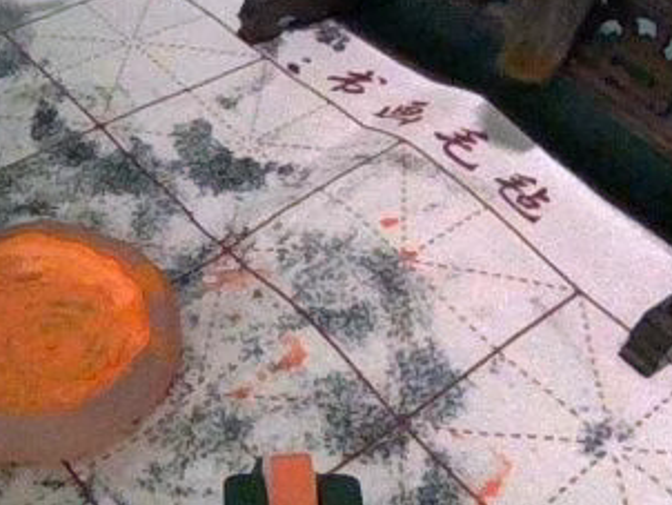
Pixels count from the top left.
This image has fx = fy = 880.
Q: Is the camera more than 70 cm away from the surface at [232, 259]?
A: no
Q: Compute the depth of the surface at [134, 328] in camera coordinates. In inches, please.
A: 11.8 in
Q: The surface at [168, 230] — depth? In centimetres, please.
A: 35.5 cm
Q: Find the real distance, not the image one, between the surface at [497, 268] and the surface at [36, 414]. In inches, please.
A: 7.2 in
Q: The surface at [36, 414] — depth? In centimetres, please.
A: 27.3 cm
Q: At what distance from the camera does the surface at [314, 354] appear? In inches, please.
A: 12.3 in
